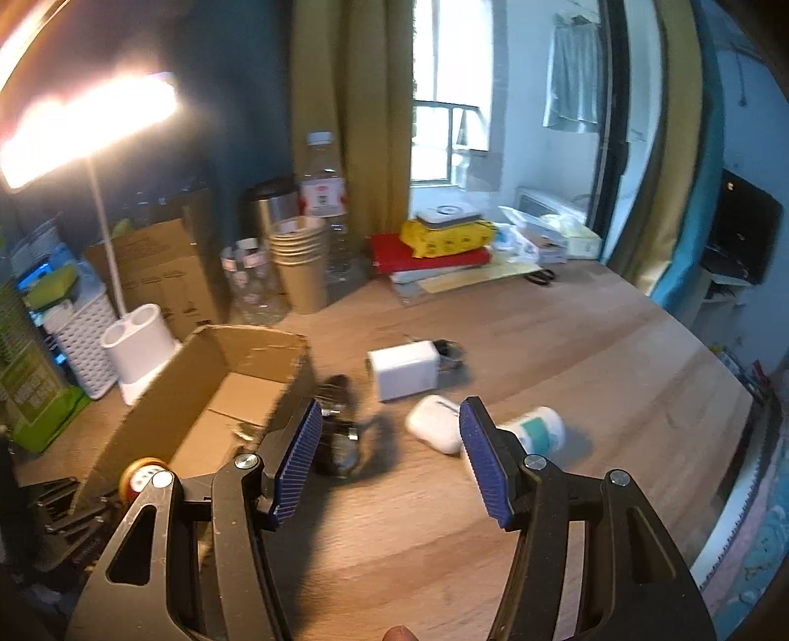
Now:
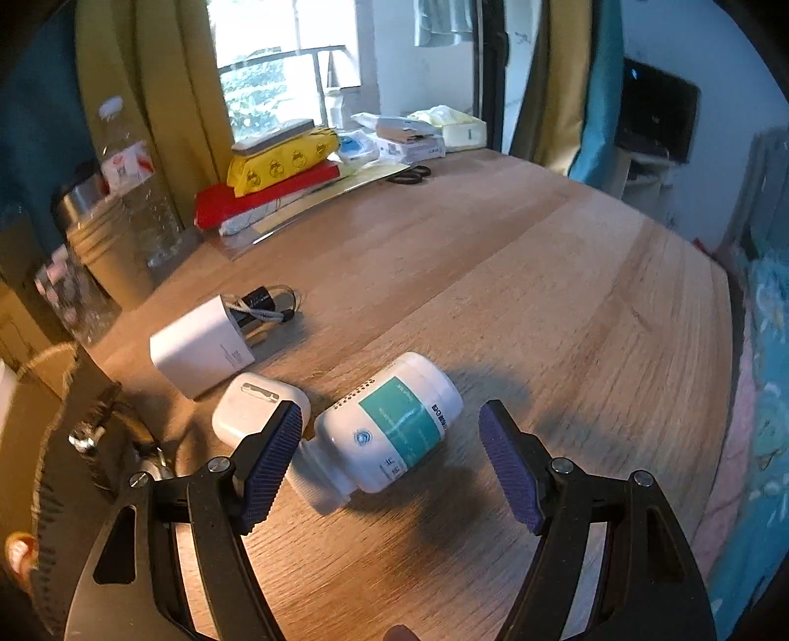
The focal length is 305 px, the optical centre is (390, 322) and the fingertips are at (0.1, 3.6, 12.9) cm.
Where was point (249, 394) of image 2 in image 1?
[442, 409]
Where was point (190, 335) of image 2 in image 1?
[406, 360]
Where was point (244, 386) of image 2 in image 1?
[437, 403]
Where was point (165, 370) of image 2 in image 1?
[381, 377]
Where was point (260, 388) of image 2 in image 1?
[449, 406]
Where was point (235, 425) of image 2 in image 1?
[429, 426]
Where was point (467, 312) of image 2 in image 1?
[569, 391]
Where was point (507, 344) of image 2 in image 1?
[586, 415]
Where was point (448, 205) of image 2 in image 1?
[566, 312]
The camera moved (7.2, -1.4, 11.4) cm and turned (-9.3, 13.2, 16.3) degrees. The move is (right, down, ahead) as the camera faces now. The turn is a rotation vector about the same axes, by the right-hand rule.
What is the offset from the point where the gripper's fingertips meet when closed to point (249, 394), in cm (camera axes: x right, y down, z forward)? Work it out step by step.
In image 1: (442, 409)
Lens distortion: too large to triangulate
Depth: about 14.5 cm
Right of the camera: about -7.4 cm
Down from the camera: about 3.8 cm
From the fingertips = (right, down, depth) - fingertips = (-7.4, 3.8, 14.5) - (0.1, 3.6, 12.9) = (-7.5, 0.2, 1.6) cm
If I closed now, would that point be between the fingertips? no
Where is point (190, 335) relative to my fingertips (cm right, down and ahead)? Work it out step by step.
In image 1: (406, 360)
Lens distortion: too large to triangulate
Depth: about 14.5 cm
Right of the camera: about -11.3 cm
Down from the camera: about 0.7 cm
From the fingertips = (right, down, depth) - fingertips = (-11.3, 0.7, 14.5) - (0.1, 3.6, 12.9) = (-11.4, -2.9, 1.6) cm
If I closed now, would that point be between the fingertips? no
